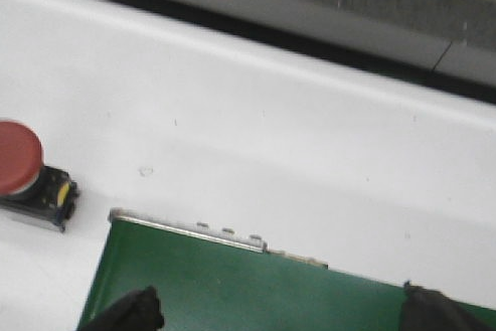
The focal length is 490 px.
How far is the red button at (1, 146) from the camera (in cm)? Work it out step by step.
Physical size ≈ 3.8 cm
Endpoints: (1, 121), (1, 194)
Size in the image = 194 − 121 = 73 px
Distance = focal length × physical size ÷ size in the image = 490 × 3.8 ÷ 73 = 25.5 cm
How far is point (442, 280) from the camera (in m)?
0.323
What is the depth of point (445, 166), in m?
0.353
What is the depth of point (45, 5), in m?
0.355
